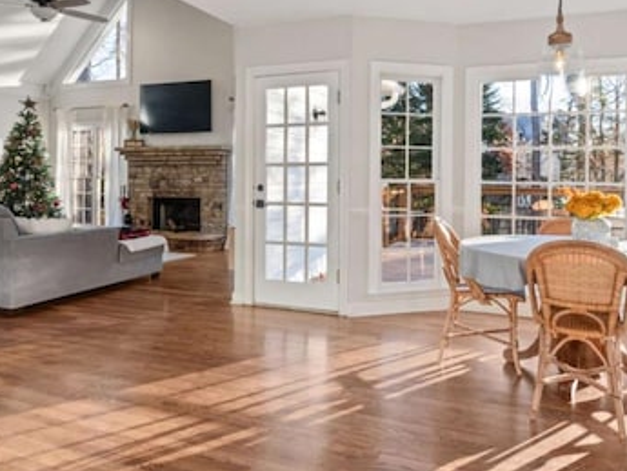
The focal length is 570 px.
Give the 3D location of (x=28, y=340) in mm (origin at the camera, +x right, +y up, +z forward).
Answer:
(-1979, -719, 4106)

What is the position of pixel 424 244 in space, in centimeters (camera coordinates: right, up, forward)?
(96, -7, 485)

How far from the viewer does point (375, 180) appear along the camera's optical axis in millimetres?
4682

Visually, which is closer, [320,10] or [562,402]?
[562,402]

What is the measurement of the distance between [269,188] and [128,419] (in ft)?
8.58

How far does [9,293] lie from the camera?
15.5 feet

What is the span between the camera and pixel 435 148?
4795 millimetres

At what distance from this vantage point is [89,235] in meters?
5.40

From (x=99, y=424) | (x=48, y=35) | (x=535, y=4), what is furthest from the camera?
(x=48, y=35)

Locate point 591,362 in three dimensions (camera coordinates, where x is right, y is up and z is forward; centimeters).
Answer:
(155, -70, 314)

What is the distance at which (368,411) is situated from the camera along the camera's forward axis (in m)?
2.80

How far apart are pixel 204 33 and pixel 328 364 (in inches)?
285

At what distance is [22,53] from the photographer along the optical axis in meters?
9.22

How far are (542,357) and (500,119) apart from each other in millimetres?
2555

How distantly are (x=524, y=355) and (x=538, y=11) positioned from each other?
2.65m

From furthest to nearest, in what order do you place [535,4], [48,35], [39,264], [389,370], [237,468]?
[48,35] > [39,264] > [535,4] > [389,370] > [237,468]

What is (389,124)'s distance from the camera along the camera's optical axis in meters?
4.71

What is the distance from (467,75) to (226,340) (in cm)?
292

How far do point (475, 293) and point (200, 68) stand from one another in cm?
717

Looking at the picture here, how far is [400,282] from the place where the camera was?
481 centimetres

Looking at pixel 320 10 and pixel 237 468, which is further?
pixel 320 10

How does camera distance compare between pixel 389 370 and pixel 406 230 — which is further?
pixel 406 230

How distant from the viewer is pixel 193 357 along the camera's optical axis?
3669 mm
